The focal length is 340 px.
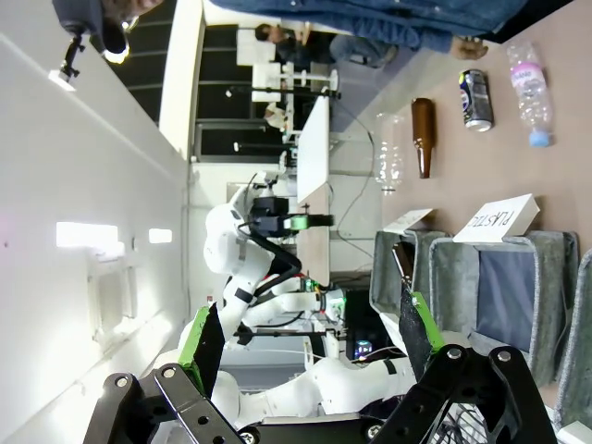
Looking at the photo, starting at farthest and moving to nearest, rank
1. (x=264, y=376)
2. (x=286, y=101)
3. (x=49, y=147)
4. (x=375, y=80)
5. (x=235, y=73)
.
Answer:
(x=235, y=73) > (x=286, y=101) > (x=264, y=376) > (x=375, y=80) > (x=49, y=147)

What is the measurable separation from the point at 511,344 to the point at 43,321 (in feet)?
7.289

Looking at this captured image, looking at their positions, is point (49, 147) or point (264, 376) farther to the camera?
point (264, 376)

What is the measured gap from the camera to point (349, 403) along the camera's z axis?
76.9 centimetres

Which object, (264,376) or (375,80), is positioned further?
(264,376)

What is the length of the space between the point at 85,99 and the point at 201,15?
4.422 metres

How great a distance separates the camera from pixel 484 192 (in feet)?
1.893

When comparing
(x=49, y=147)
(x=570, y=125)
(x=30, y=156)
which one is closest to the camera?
(x=570, y=125)

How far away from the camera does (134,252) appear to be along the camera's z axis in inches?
128.70

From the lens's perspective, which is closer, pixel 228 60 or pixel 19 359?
pixel 19 359

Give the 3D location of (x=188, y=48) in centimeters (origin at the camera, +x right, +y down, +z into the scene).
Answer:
(-195.6, -325.5, 532.2)

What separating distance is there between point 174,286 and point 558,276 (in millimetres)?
4972

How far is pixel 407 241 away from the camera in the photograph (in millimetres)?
891

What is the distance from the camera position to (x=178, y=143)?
5310 mm

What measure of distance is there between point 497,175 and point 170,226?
470.3 centimetres

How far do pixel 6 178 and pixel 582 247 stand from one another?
215.5 centimetres

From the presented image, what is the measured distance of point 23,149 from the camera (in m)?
1.432

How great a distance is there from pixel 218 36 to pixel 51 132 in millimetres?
5033

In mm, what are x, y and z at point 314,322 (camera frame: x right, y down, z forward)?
(125, 660, 2305)

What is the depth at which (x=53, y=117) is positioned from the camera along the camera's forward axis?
1.705m

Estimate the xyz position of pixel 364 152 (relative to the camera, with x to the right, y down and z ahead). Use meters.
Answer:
(0.622, -0.687, 2.967)

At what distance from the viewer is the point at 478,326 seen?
56.8 centimetres

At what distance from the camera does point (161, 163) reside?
13.858ft
